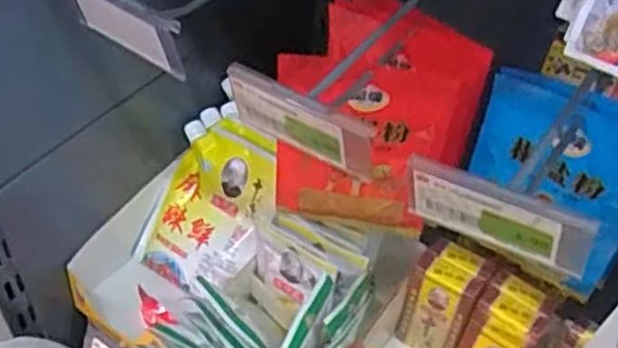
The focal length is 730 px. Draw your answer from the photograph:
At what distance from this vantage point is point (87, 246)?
718mm

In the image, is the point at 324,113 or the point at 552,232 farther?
the point at 324,113

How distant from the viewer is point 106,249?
2.455 ft

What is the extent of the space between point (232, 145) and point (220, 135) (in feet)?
0.058

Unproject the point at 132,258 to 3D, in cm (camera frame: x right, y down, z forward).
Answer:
(-19.2, 9.2, 79.4)

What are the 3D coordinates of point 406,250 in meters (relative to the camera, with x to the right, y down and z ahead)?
(0.096, 0.075, 0.710)

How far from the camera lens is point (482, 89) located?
51.5cm

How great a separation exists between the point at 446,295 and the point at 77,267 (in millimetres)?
352

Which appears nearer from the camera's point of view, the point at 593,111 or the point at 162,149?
the point at 593,111

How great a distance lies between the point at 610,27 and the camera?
32.4cm

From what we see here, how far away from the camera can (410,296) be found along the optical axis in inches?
27.25

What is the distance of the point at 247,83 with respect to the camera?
0.433 meters

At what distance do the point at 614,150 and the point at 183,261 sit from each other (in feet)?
1.425

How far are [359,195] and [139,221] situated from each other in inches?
11.77

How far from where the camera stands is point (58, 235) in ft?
2.240

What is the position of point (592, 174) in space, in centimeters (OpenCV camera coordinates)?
(19.4, 0.1, 50.0)

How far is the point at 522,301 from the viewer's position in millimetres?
639

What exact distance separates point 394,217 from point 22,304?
1.184ft

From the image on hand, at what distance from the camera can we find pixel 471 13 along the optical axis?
62.7cm

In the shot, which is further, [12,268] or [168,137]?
[168,137]

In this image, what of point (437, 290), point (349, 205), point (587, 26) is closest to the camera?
point (587, 26)

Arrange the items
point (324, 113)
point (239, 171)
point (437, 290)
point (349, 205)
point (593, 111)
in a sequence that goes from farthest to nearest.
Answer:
point (239, 171), point (437, 290), point (349, 205), point (593, 111), point (324, 113)

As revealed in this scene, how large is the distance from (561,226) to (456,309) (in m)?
0.328
